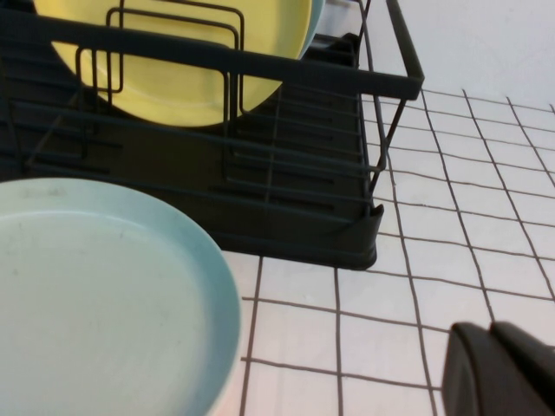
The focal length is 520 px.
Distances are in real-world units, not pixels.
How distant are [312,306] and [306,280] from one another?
2.1cm

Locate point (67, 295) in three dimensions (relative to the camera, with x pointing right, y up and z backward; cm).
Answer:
(-11.3, -4.6, -29.3)

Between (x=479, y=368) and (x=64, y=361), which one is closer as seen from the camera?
(x=479, y=368)

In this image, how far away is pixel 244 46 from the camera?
40.5 cm

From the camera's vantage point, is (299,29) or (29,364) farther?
(299,29)

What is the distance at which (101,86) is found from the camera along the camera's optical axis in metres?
0.420

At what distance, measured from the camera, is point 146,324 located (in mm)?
287

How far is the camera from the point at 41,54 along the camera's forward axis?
0.475 metres

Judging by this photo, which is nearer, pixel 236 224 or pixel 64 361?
pixel 64 361

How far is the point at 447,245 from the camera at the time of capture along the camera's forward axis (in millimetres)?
396

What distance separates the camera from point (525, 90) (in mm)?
605

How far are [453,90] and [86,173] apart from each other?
42.7 centimetres

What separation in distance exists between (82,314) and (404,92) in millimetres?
209

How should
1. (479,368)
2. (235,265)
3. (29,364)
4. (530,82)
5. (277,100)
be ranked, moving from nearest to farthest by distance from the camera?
(479,368)
(29,364)
(235,265)
(277,100)
(530,82)

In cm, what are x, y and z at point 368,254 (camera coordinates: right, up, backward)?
(6.7, -2.7, -35.4)

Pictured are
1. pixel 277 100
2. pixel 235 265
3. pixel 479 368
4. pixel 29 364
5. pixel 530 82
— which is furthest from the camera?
pixel 530 82

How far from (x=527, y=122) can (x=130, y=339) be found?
483mm

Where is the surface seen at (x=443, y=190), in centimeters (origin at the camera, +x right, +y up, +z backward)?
(14.8, 2.0, -45.1)

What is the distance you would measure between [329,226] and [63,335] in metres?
0.173

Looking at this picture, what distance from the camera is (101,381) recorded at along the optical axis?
26.0cm

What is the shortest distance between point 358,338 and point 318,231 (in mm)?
74

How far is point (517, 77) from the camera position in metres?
0.595

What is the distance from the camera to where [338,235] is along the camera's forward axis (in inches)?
13.63
